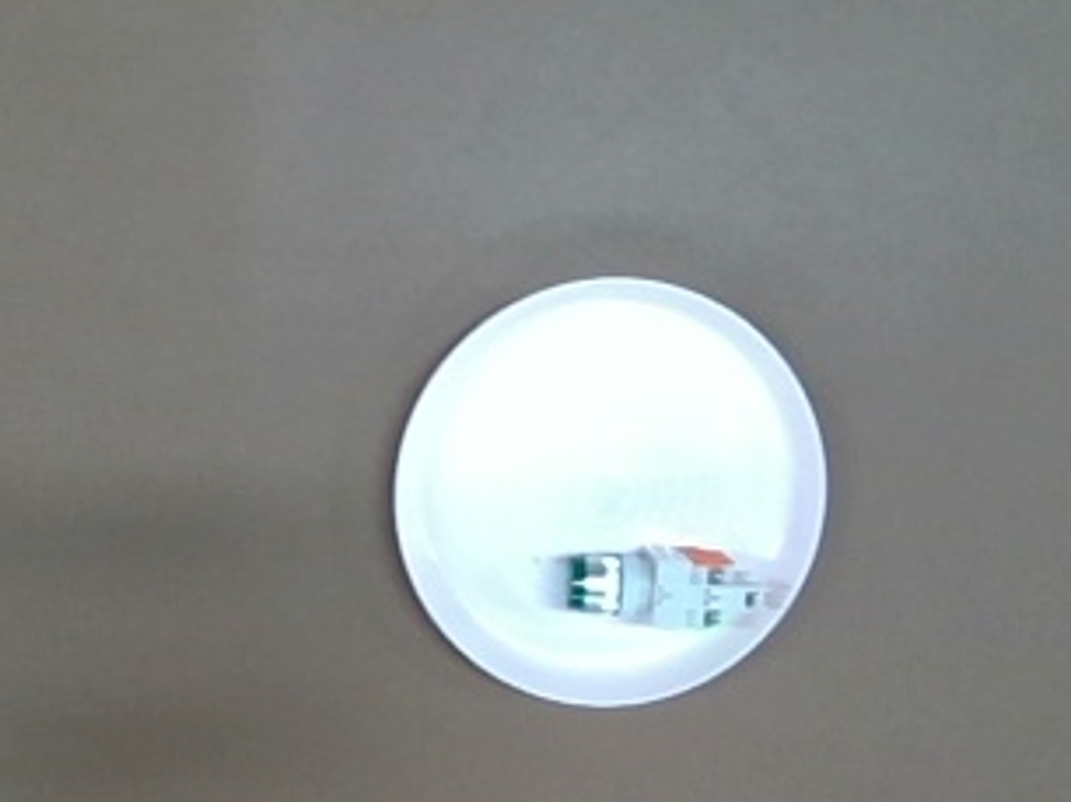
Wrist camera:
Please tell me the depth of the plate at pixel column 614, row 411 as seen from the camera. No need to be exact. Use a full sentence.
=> The z-distance from the camera to the plate at pixel column 614, row 411 is 583mm.
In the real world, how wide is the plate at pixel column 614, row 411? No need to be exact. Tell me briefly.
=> The plate at pixel column 614, row 411 measures 185mm across.
